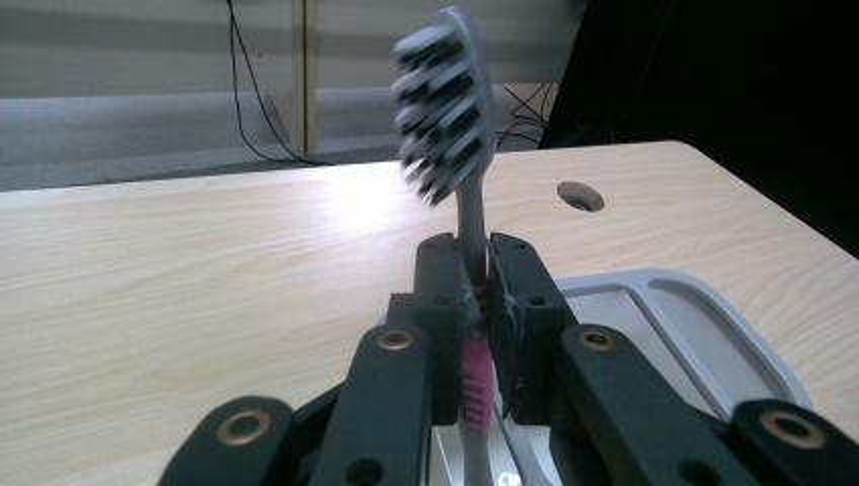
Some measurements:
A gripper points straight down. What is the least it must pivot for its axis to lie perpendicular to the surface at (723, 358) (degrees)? ~55 deg
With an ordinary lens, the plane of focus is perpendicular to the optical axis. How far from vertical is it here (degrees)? ~42 deg
